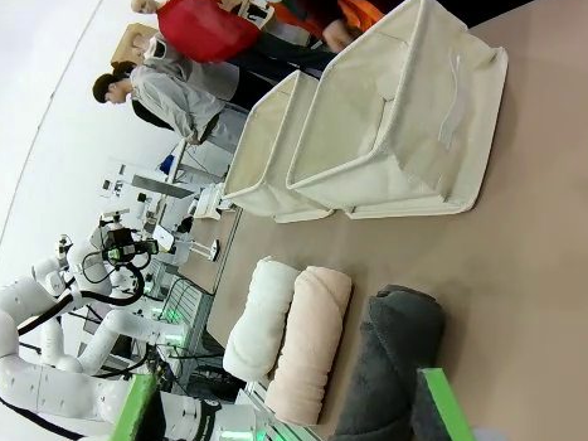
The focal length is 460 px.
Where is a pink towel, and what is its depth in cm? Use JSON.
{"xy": [295, 392], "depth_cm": 58.7}
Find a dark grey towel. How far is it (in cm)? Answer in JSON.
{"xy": [404, 321], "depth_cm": 41.9}
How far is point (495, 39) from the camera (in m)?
0.502
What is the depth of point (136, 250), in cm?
118.9
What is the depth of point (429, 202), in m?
0.497
